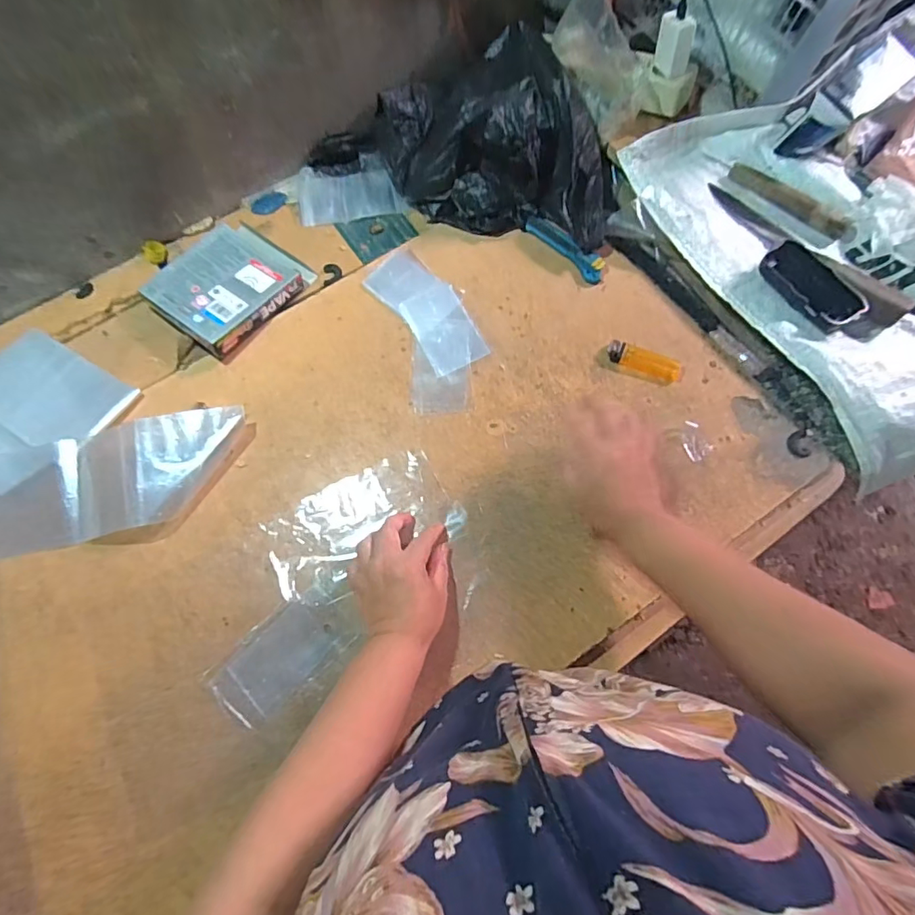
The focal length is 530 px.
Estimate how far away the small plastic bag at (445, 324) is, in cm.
61.7
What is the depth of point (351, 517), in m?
0.54
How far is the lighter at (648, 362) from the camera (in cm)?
57.9
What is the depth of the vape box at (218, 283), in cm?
63.9
